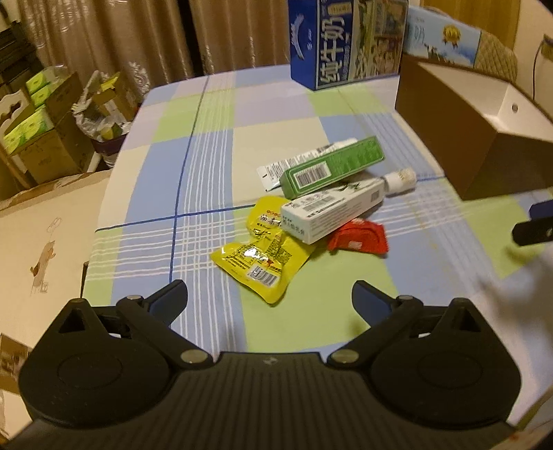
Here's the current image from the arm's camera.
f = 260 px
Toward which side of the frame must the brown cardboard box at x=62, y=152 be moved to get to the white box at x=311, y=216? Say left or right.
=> Right
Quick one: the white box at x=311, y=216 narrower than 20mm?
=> No
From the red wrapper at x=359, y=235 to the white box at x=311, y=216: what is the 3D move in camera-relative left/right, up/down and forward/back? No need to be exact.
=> Left by 53mm; up by 18mm; back by 23mm
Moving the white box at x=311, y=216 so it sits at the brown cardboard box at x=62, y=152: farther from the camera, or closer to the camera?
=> Farther
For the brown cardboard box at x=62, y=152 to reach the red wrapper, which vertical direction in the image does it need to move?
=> Down
